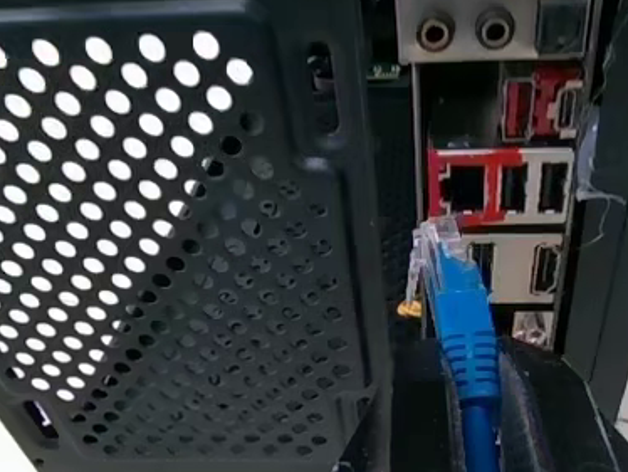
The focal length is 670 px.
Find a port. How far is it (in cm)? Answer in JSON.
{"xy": [554, 173], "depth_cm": 14.3}
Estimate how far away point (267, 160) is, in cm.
14.0
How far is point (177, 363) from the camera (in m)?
0.182
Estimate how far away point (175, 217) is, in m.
0.150
